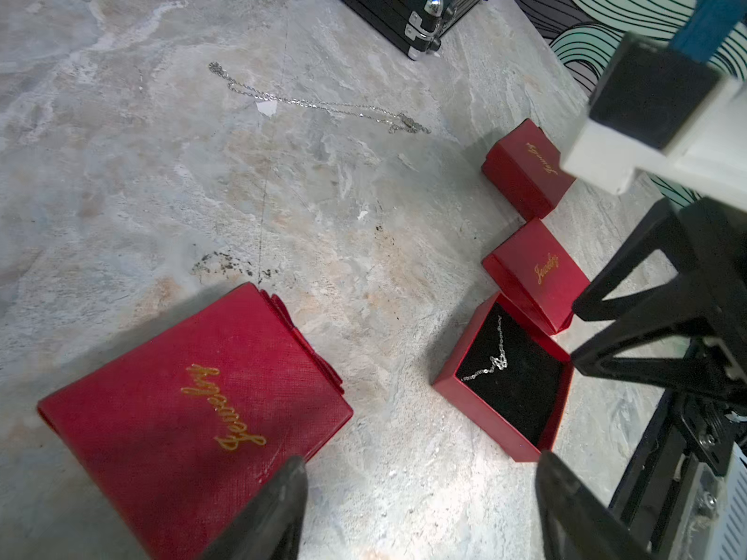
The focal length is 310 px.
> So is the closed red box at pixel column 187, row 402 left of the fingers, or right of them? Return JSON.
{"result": "left"}
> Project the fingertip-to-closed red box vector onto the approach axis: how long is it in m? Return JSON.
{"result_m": 0.036}
